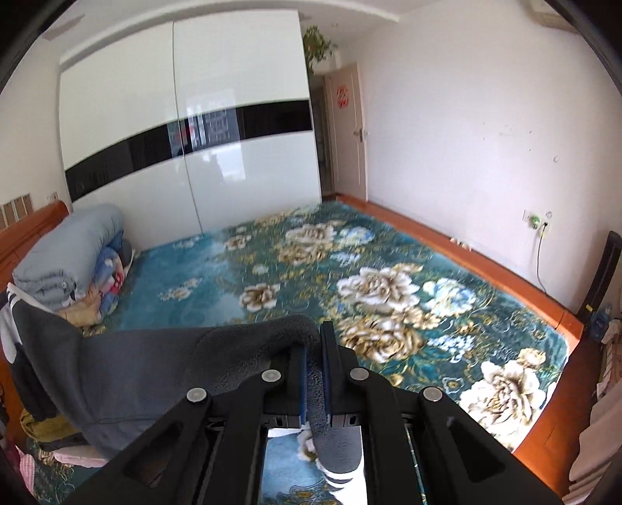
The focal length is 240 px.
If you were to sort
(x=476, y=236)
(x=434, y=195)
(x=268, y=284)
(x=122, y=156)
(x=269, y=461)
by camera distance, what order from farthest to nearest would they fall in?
(x=434, y=195)
(x=476, y=236)
(x=122, y=156)
(x=268, y=284)
(x=269, y=461)

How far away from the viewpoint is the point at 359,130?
105.76 inches

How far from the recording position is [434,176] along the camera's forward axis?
6.525ft

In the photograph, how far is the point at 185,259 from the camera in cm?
120.7

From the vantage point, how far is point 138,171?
1347mm

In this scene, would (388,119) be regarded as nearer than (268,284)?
No

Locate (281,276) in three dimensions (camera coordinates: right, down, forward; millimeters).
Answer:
(-117, 40, 963)

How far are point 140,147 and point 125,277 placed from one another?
0.979 m

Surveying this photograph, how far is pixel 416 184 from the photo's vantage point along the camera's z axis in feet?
7.369

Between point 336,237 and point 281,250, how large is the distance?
28.4 centimetres

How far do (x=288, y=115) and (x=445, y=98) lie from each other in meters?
1.413

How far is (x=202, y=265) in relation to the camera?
44.13 inches

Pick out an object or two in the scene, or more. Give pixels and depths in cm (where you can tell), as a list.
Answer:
- dark grey fleece garment (156, 365)
- white wardrobe (187, 155): 146.9 cm
- teal floral cover (350, 279): 88.2 cm

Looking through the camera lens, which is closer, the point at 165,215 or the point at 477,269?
the point at 477,269

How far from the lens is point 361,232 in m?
1.228

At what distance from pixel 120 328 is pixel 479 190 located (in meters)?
2.565

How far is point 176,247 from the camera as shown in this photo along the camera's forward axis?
1.363 m

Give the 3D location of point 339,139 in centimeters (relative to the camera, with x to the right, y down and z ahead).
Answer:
(43.5, -184.6, 311.3)
